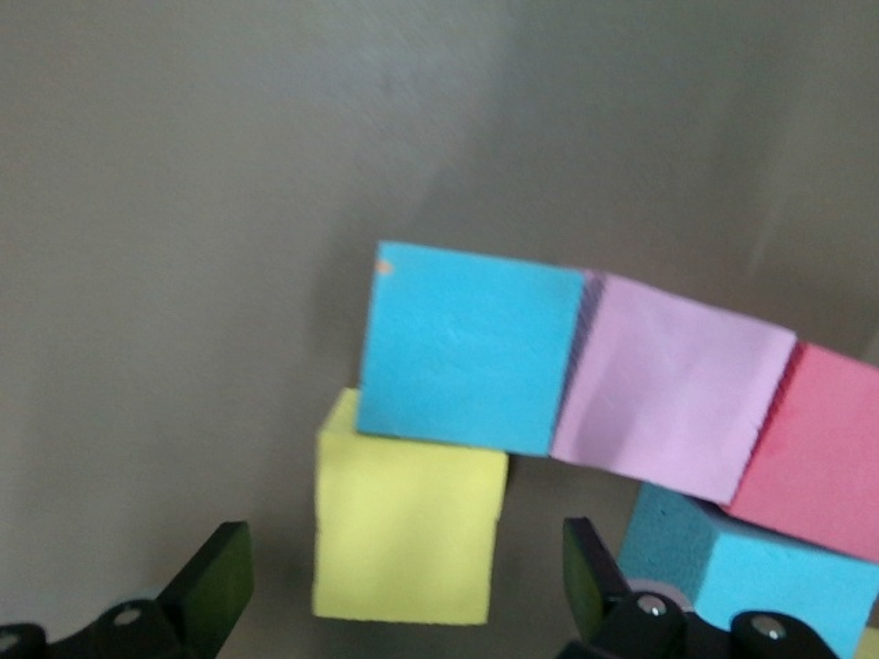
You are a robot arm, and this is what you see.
Looking through the camera, the yellow block at [407, 508] is about 16.5 centimeters away.
The real-world width of the light blue cube at [471, 330] is close to 5.9 centimeters.
The pink block at [676, 374] measures 6.2 centimeters across.
